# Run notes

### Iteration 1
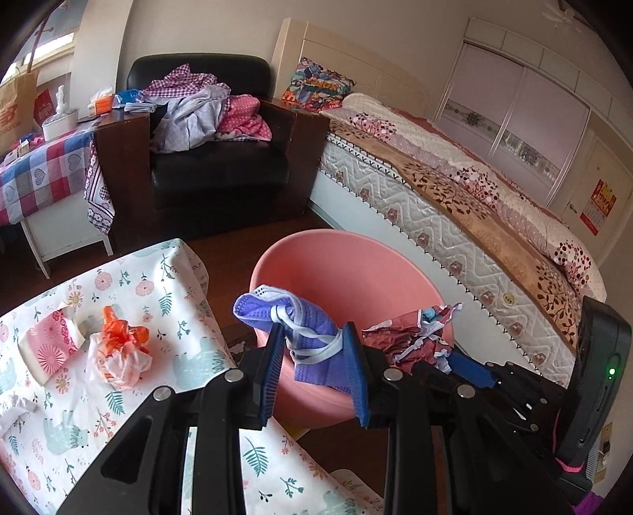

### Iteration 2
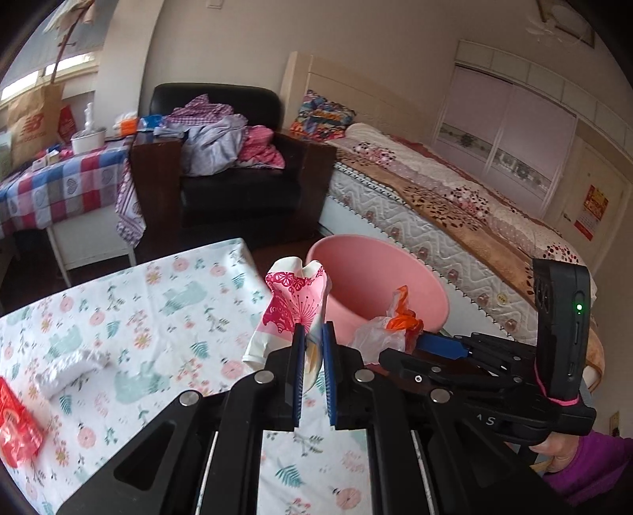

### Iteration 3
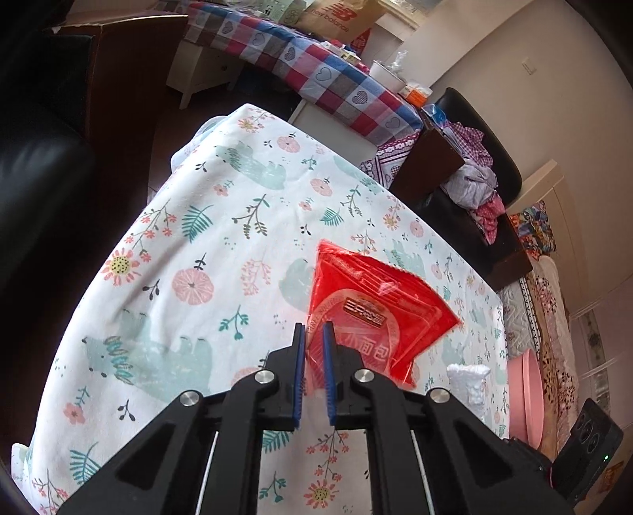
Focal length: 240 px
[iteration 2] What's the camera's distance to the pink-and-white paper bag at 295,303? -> Approximately 15.0 centimeters.
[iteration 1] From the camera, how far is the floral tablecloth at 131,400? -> Its depth is about 14.0 centimeters.
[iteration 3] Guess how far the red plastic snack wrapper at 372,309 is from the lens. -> Its depth is about 13.0 centimeters.
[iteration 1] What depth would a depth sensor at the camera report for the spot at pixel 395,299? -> About 33.1 centimeters.
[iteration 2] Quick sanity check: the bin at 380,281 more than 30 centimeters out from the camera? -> yep
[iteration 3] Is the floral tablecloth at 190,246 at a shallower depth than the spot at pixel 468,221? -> yep
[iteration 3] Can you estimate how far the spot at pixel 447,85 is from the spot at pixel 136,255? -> Around 163.2 centimeters.
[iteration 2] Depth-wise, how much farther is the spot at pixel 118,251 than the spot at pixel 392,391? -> The gap is 70.3 centimeters.
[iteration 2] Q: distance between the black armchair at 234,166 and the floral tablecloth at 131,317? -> My estimate is 94.1 centimeters.
